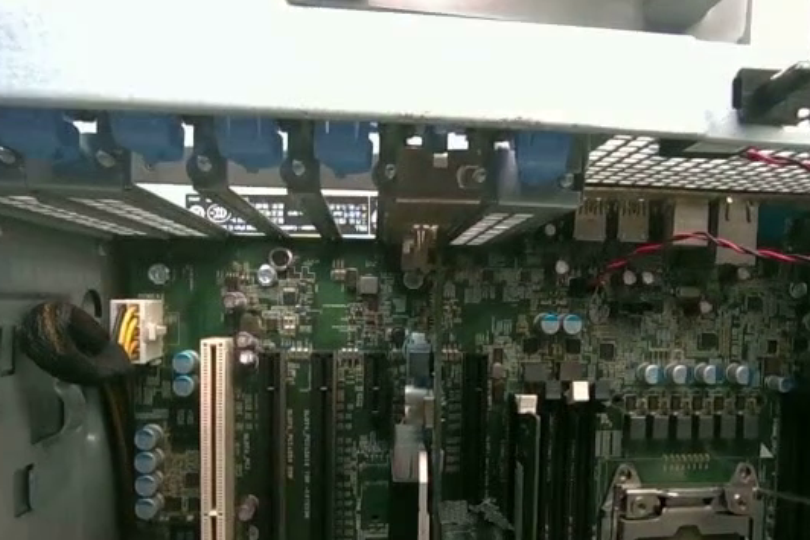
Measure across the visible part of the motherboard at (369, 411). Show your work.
Real size: about 27.3 cm
Edge pixels: (135, 418), (779, 401)
Size in pixels = sqrt((779 - 135)^2 + (418 - 401)^2) = 644 px
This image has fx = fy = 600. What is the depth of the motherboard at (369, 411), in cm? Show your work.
Distance = focal length * real size / size in pixels = 600 * 27.3 / 644 = 25.4 cm
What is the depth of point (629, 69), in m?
0.098
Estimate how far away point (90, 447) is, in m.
0.215
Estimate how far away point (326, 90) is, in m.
0.092
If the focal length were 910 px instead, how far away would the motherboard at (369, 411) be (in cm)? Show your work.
Distance = focal length * real size / size in pixels = 910 * 27.3 / 644 = 38.6 cm
